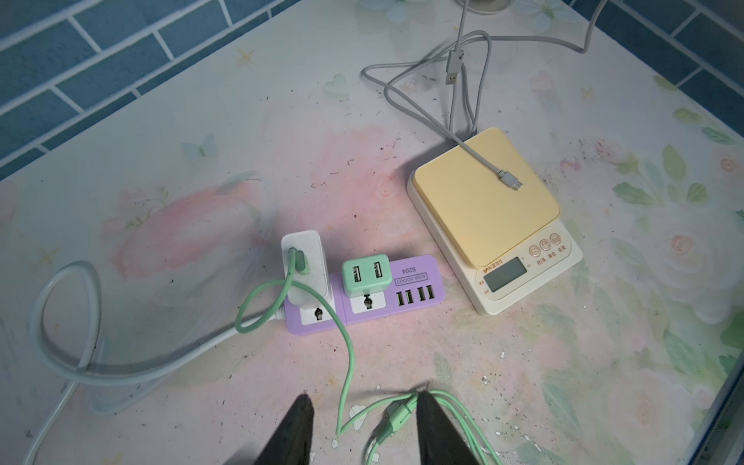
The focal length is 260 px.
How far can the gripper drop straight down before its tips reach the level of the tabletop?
around 0.182m
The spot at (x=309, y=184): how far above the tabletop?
around 0.000m
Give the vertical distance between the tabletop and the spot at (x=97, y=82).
around 0.033m
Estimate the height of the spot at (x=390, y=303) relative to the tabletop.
around 0.030m
